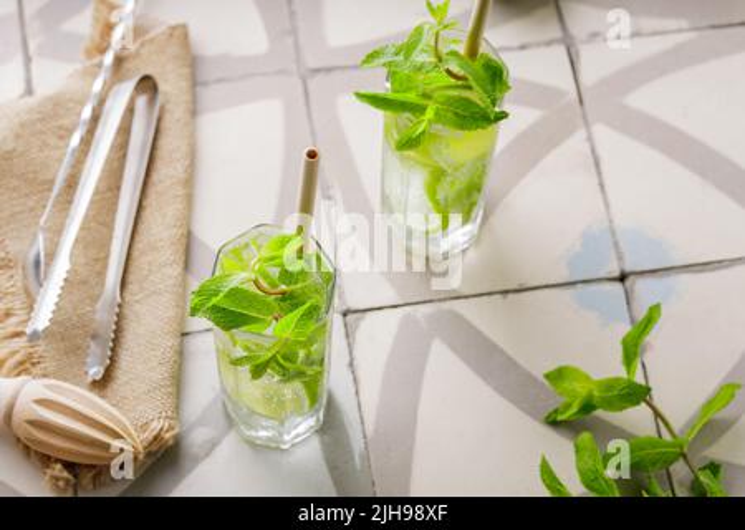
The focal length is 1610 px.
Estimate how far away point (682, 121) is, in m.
1.03
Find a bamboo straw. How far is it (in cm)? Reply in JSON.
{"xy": [308, 192], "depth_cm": 79.1}
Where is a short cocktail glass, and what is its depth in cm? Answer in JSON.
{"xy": [295, 368], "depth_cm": 85.1}
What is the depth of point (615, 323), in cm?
97.1
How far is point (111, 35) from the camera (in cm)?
103.2
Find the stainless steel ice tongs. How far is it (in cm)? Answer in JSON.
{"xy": [123, 212], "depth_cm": 97.2}
